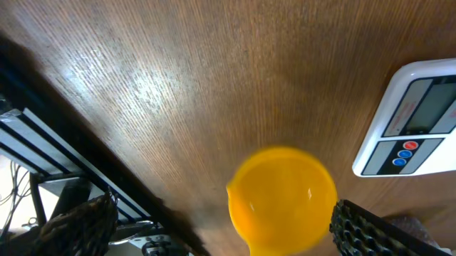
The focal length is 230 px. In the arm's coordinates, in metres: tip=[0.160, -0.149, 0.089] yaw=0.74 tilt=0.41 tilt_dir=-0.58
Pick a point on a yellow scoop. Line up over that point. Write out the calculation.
Yellow scoop: pixel (282, 194)
Going straight down, the gripper lands at: (212, 67)
Offset right in the picture: about 0.040 m
Offset up in the picture: about -0.048 m
Picture right, in the arm's axes = (cos(yaw), sin(yaw)) = (cos(0.74), sin(0.74)) = (0.738, 0.674)
Picture up, in the arm's axes = (-sin(yaw), cos(yaw)) = (-0.674, 0.738)
Move = offset right * picture right + offset up * picture up = 0.040 * (0.738, 0.674) + (-0.048) * (-0.674, 0.738) = (0.062, -0.008) m
New position = tip + move = (0.160, -0.149) + (0.062, -0.008) = (0.222, -0.157) m
Distance to move = sqrt(0.062^2 + (-0.008)^2) = 0.063 m
Already lined up (within 0.02 m)? 0.063 >= 0.02, so no
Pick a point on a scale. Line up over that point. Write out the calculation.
Scale: pixel (407, 148)
Going straight down, the gripper lands at: (212, 67)
Offset right in the picture: about 0.187 m
Offset up in the picture: about -0.086 m
Picture right, in the arm's axes = (cos(yaw), sin(yaw)) = (cos(0.74), sin(0.74)) = (0.738, 0.674)
Picture up, in the arm's axes = (-sin(yaw), cos(yaw)) = (-0.674, 0.738)
Move = offset right * picture right + offset up * picture up = 0.187 * (0.738, 0.674) + (-0.086) * (-0.674, 0.738) = (0.196, 0.063) m
New position = tip + move = (0.160, -0.149) + (0.196, 0.063) = (0.356, -0.086) m
Distance to move = sqrt(0.196^2 + 0.063^2) = 0.206 m
Already lined up (within 0.02 m)? 0.206 >= 0.02, so no
